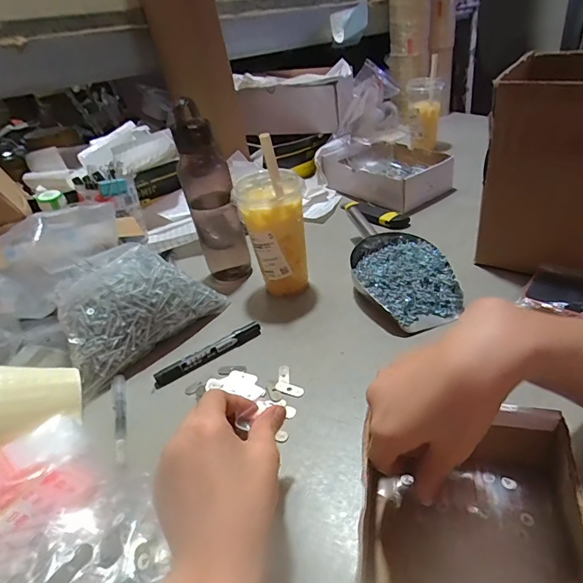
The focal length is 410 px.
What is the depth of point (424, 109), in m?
0.981
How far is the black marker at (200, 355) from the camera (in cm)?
49.0
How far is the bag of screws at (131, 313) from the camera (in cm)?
51.5
